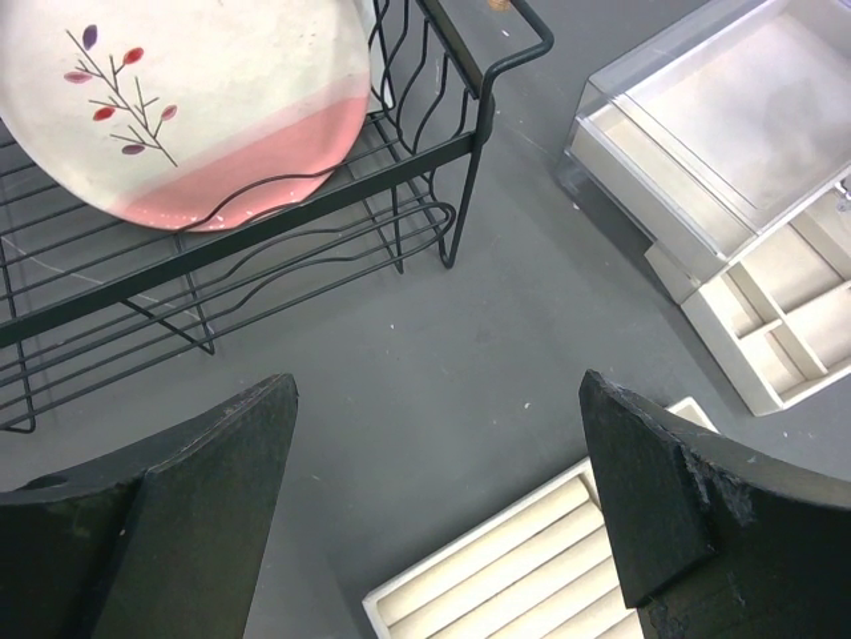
Is the plate seen at column 154, row 107 positioned less than 10cm from the arm's fingertips? Answer yes or no.
No.
